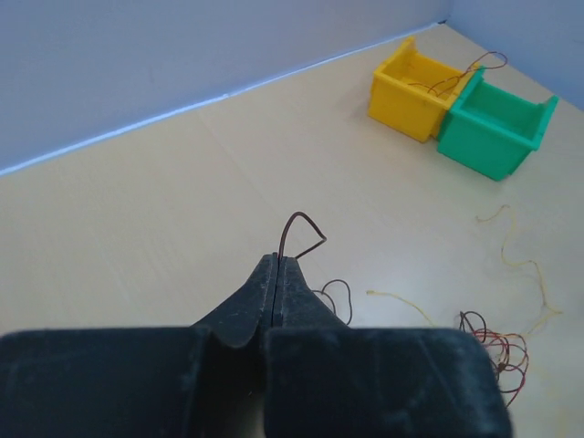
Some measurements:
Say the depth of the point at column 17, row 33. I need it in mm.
363 mm
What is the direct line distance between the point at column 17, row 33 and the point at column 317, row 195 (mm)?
367 mm
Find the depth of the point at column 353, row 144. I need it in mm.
533 mm
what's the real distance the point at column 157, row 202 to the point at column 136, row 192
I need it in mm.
32 mm
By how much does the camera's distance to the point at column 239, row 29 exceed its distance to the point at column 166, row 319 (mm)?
146 mm
